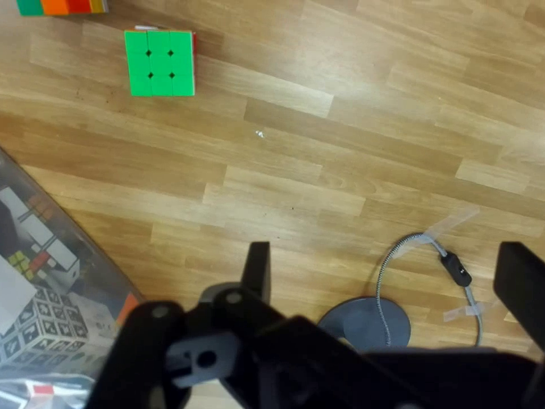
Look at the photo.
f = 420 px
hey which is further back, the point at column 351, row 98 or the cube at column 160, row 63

The more distant is the point at column 351, row 98.

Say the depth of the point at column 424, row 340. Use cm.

I'd say 63.6cm.

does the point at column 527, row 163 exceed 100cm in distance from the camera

No

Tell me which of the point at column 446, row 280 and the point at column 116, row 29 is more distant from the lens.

The point at column 446, row 280.

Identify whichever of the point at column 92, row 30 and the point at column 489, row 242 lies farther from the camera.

the point at column 489, row 242

